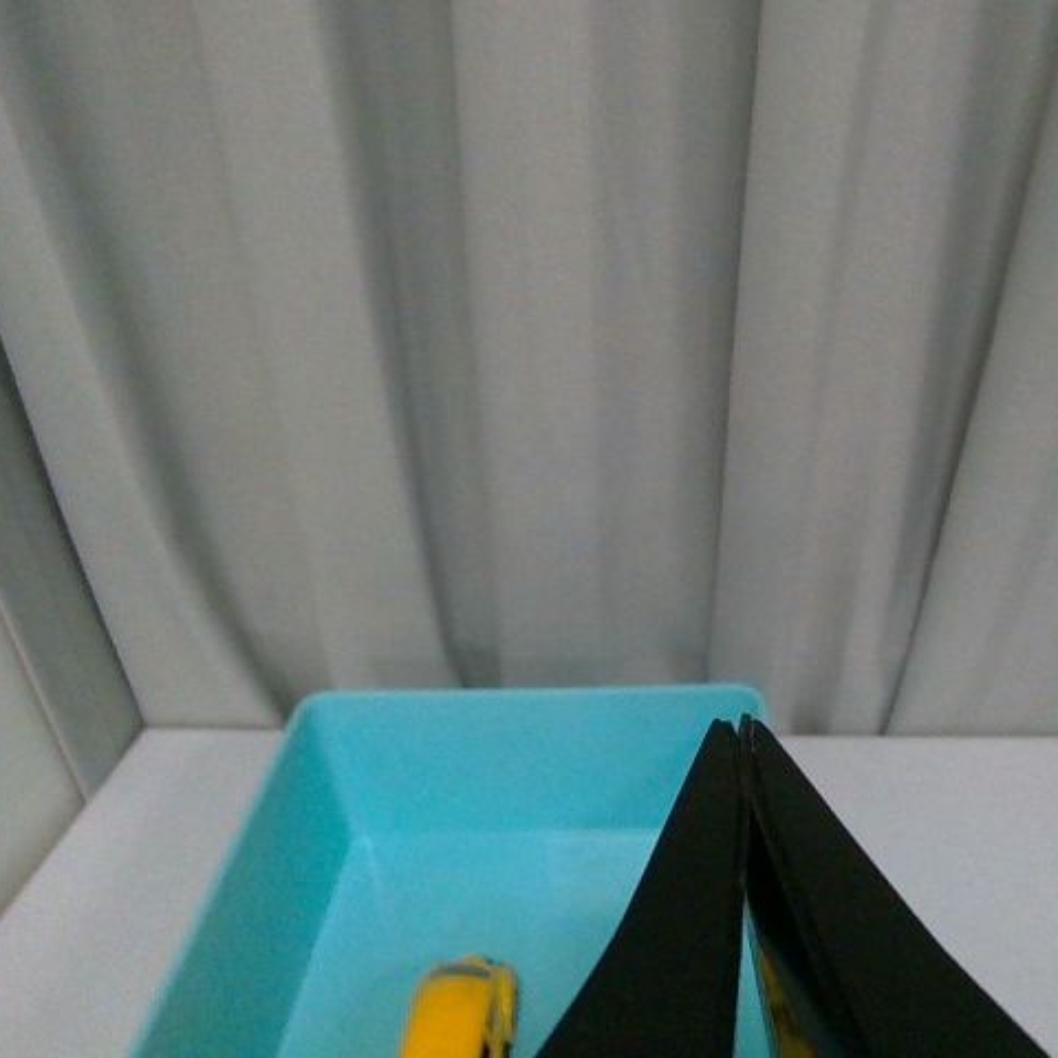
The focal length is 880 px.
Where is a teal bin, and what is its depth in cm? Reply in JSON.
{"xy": [360, 882], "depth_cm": 48.2}
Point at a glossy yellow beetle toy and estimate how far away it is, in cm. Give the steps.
Pixel: (461, 1008)
Endpoints: (413, 1006), (514, 1006)
Size in pixels = 514 - 413 = 101 px
Actual size ≈ 4.6 cm
Depth = focal length · actual size / size in pixels = 880 · 4.6 / 101 = 40.1 cm
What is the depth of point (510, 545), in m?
0.493
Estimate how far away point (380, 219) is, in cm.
41.6
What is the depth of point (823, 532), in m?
0.489
